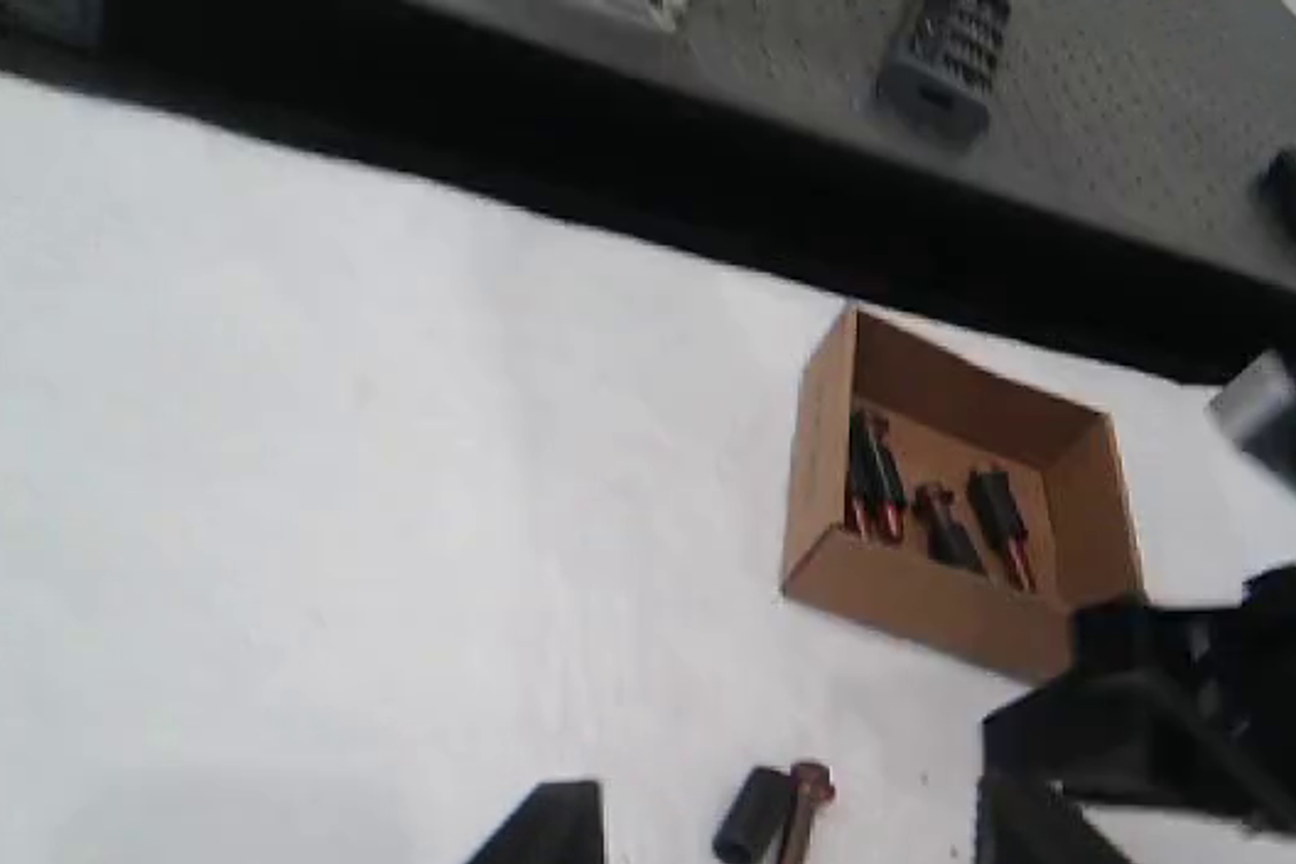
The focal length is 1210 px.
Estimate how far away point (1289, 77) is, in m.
1.068
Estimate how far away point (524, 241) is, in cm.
56.2
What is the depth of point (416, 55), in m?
0.578
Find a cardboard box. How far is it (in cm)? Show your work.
Position in the image: (933, 600)
Opposite edges: (793, 444), (1140, 567)
Apparent size = √((1140 − 793)² + (567 − 444)²) = 368 px
Physical size ≈ 16.0 cm
Distance = focal length × physical size ÷ apparent size = 1210 × 16.0 ÷ 368 = 52.6 cm
